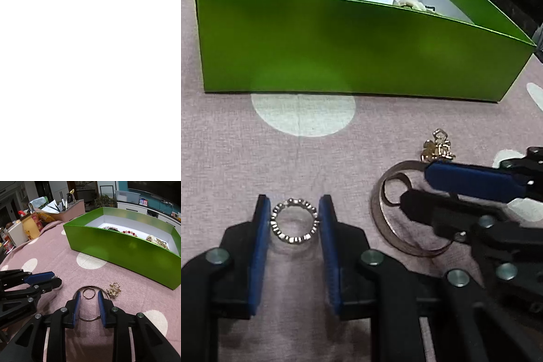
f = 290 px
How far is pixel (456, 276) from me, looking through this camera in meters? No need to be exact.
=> roughly 0.08 m
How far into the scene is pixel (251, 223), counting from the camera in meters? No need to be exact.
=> roughly 0.10 m
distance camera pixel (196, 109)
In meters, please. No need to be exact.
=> roughly 0.15 m
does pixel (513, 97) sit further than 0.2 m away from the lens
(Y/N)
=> Y
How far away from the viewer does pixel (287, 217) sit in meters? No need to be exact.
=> roughly 0.14 m
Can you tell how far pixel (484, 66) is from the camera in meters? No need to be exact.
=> roughly 0.21 m
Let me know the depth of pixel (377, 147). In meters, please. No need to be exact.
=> roughly 0.18 m
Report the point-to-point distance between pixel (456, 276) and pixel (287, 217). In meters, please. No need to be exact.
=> roughly 0.09 m
